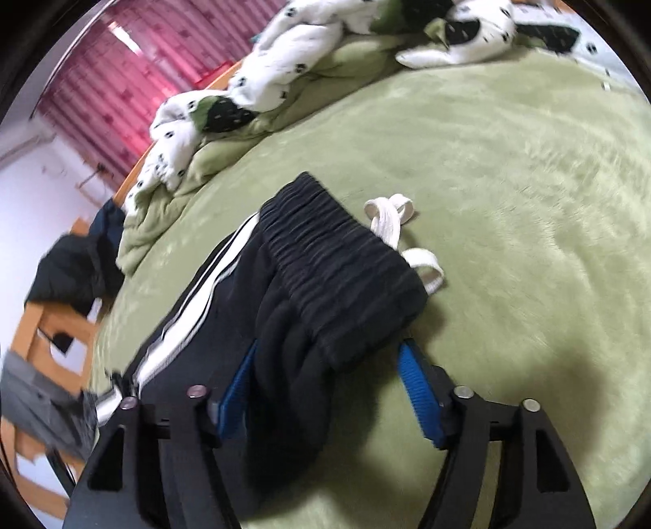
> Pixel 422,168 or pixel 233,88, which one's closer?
Going with pixel 422,168.
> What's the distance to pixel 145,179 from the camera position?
22.2 inches.
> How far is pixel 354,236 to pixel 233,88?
Roughly 25.5 inches.
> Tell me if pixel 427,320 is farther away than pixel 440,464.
yes
